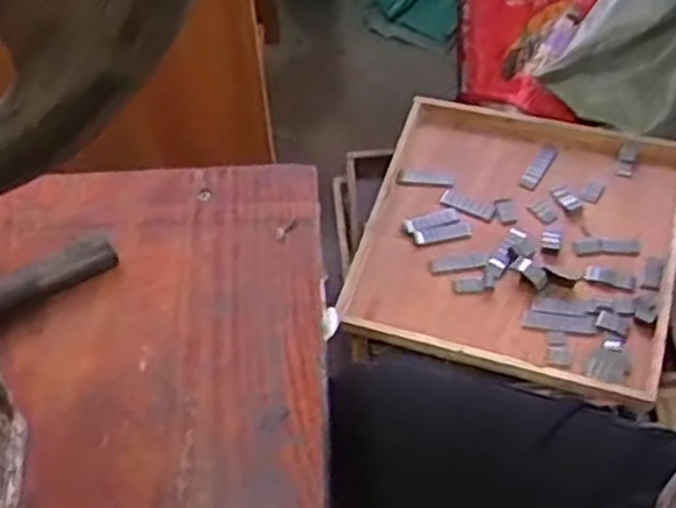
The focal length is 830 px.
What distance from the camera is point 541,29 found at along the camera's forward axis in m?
1.408

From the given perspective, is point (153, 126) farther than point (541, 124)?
No

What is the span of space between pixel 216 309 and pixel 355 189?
32.20 inches

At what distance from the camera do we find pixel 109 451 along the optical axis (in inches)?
16.76

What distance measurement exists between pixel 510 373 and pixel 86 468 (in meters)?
0.722

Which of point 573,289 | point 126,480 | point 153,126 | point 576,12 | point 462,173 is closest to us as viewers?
point 126,480

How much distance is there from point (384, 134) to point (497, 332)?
69.4 cm

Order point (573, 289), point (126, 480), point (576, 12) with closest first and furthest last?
1. point (126, 480)
2. point (573, 289)
3. point (576, 12)

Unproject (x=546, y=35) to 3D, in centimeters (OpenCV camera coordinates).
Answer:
(34.7, -36.4, 139.3)

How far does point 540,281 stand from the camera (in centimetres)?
110.2

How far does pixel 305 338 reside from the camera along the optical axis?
464 millimetres

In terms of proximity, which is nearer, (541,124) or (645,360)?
(645,360)

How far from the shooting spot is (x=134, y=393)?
0.446 m

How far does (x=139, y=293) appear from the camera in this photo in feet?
1.581

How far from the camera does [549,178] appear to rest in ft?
3.911

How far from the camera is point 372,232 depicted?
3.863 feet

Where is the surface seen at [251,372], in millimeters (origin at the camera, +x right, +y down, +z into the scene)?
(-47, 65, 451)

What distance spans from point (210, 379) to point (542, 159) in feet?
2.893

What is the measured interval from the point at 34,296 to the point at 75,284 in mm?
24

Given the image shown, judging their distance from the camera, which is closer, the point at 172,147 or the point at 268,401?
the point at 268,401

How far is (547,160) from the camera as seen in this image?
4.001 feet

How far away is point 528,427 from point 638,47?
0.770m

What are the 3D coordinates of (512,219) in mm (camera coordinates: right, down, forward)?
(248, -49, 1184)
